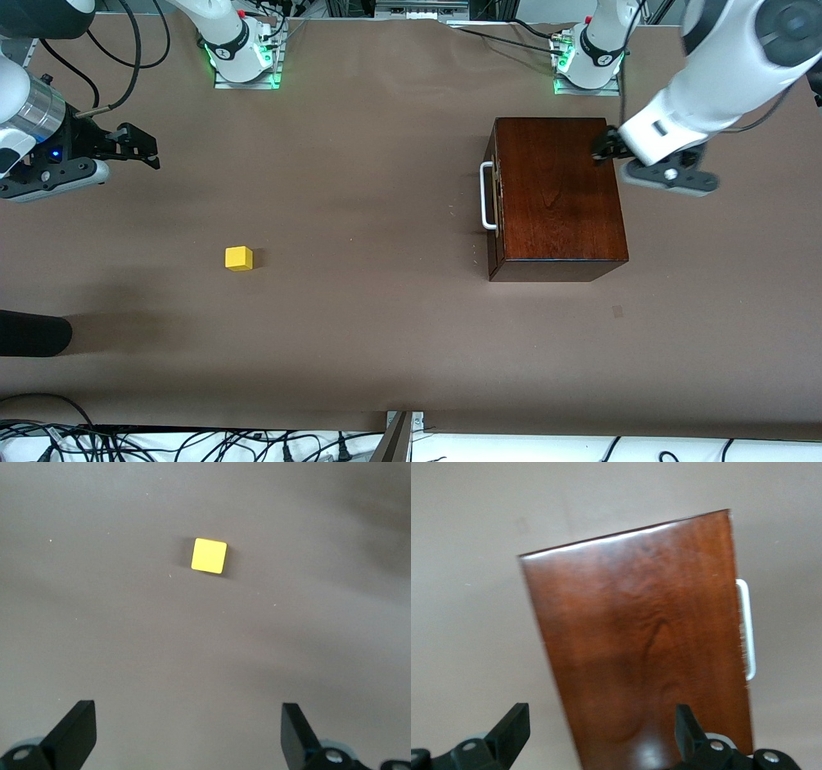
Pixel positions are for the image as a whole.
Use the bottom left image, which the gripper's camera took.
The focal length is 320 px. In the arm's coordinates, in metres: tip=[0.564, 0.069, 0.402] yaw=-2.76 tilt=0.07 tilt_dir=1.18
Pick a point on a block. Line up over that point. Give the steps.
Block: at (210, 555)
Spot straight below the gripper: (214, 591)
Offset right in the image: about -0.004 m
Offset up in the image: about 0.064 m
Image right, in the arm's axes = (cos(yaw), sin(yaw)) = (cos(-2.76), sin(-2.76)) = (-0.928, -0.372)
Image up, in the arm's axes = (-sin(yaw), cos(yaw)) = (0.372, -0.928)
Move = offset right * image right + offset up * image up = -0.004 * (-0.928, -0.372) + 0.064 * (0.372, -0.928) = (0.028, -0.058) m
Target = tip + move = (0.564, 0.069) + (0.028, -0.058) = (0.592, 0.011) m
Length of the move = sqrt(0.028^2 + (-0.058)^2) = 0.064 m
Lined up before moving (within 0.02 m)? 0.064 >= 0.02, so no
